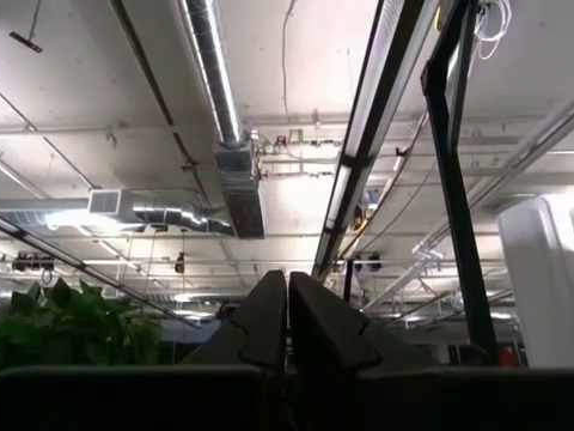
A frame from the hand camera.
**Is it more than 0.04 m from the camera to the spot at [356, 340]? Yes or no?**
yes

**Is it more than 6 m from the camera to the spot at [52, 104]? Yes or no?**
no

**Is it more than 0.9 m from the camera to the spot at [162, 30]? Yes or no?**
yes

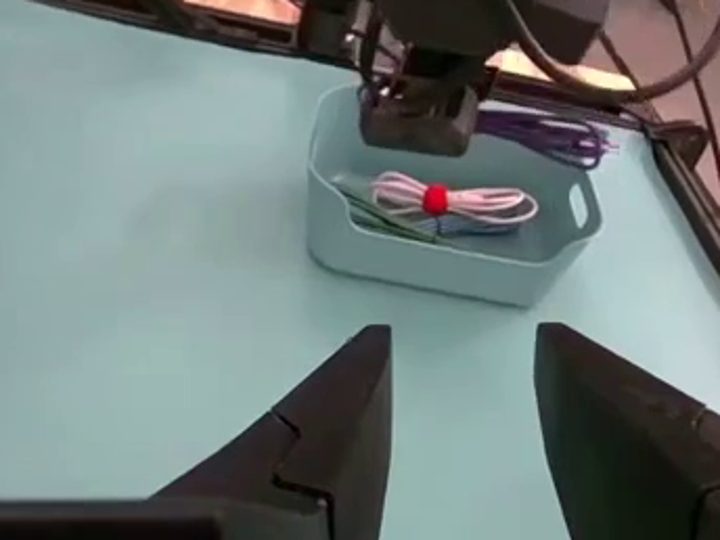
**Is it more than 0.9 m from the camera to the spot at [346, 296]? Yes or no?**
no

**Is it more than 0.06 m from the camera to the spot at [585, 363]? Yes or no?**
yes

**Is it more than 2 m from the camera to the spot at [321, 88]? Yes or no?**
no

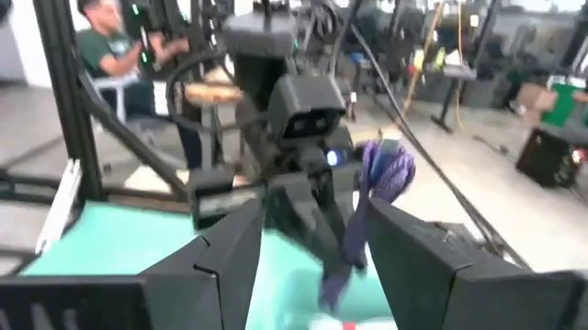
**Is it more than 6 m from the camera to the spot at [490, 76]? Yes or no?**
no

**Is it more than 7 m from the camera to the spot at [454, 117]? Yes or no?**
no

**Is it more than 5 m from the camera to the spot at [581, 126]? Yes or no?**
no

